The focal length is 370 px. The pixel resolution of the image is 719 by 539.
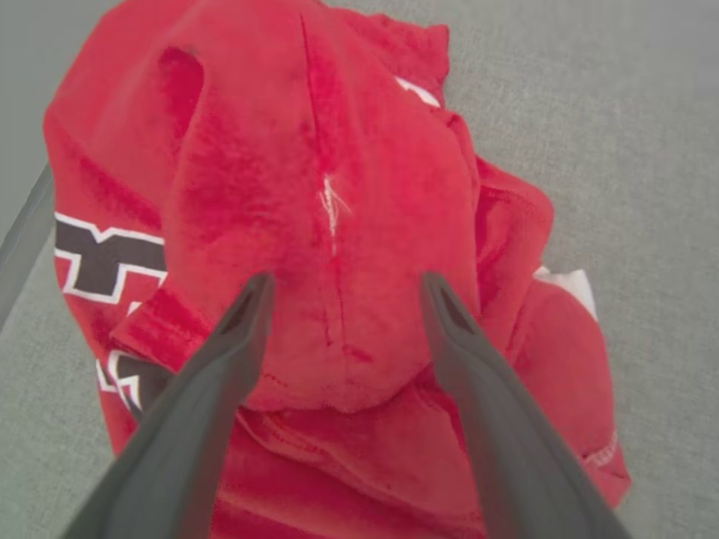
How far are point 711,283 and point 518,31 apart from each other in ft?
0.581

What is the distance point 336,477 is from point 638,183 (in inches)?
7.97

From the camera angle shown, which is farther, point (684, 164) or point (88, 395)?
point (684, 164)

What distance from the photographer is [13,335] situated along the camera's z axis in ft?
0.555

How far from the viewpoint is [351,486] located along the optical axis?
0.126m

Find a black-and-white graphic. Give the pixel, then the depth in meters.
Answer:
(101,263), 0.142 meters

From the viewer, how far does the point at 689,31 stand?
227 mm

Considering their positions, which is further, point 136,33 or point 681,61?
point 681,61

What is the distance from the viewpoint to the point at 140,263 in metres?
0.142

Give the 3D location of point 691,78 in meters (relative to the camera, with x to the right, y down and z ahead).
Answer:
(0.204, -0.117, 0.211)

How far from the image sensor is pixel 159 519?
0.052 m

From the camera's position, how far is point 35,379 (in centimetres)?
16.8

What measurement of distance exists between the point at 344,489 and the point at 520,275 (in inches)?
3.83

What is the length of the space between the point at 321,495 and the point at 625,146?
8.80 inches

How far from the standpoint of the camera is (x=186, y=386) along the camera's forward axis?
69 mm

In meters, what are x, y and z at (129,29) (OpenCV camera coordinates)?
(-0.087, -0.091, 0.133)

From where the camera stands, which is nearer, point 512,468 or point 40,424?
point 512,468

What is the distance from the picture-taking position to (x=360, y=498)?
12.6 centimetres
